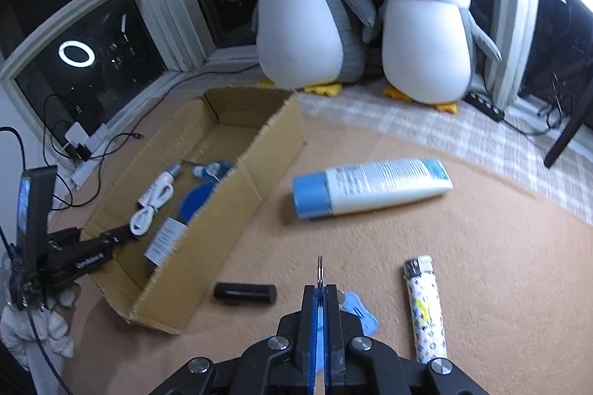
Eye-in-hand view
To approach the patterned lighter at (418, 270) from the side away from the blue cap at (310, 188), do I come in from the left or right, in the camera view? right
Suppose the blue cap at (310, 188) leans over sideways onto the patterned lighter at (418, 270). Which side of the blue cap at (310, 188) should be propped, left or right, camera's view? right
